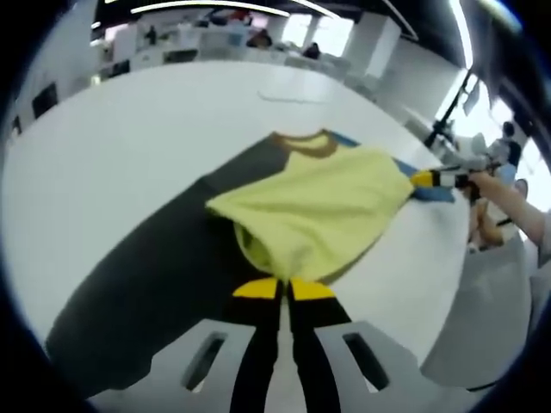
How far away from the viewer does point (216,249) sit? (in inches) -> Around 5.8 inches
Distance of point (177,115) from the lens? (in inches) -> Around 10.5 inches
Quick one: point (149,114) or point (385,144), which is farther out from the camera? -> Point (385,144)
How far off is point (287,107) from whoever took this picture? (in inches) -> Around 15.4 inches
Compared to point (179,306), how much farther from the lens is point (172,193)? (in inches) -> Around 2.5 inches
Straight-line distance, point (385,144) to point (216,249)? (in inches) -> Around 19.3 inches
